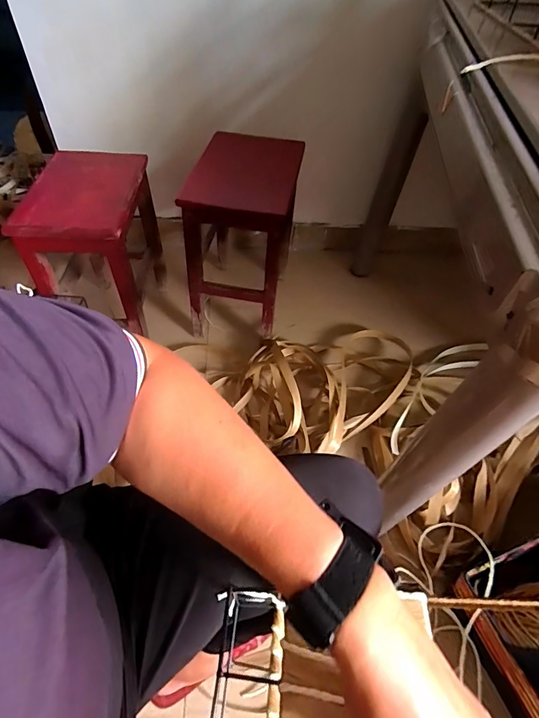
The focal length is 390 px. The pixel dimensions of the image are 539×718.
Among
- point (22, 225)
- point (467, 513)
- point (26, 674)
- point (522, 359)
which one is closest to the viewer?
point (26, 674)

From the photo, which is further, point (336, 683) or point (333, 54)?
point (333, 54)

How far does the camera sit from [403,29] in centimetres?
97.0

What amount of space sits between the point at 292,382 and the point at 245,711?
604 millimetres

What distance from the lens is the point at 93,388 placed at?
8.92 inches

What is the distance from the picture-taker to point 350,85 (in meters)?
1.07

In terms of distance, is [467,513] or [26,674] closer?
[26,674]

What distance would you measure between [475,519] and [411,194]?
94.6 cm

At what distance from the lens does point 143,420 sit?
26.2 centimetres

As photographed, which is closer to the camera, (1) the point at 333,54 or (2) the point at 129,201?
(2) the point at 129,201

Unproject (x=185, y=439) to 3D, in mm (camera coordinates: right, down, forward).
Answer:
(-56, 50, 258)

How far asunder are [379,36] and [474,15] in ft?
1.46

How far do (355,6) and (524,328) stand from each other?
40.69 inches

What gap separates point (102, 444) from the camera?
241 mm

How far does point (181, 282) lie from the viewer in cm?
130.9

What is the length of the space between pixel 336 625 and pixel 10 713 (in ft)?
0.51

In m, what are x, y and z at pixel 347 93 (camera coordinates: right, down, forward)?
(0.225, -0.783, 1.089)

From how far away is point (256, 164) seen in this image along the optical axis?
921 mm

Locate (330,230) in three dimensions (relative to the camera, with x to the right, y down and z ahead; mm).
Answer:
(211, -472, 1380)

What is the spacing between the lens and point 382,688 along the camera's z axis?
0.21 meters

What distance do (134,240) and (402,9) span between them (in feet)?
3.40

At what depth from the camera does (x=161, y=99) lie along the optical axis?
1.16 metres

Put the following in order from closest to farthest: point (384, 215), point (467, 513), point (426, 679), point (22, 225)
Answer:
point (426, 679) → point (22, 225) → point (467, 513) → point (384, 215)
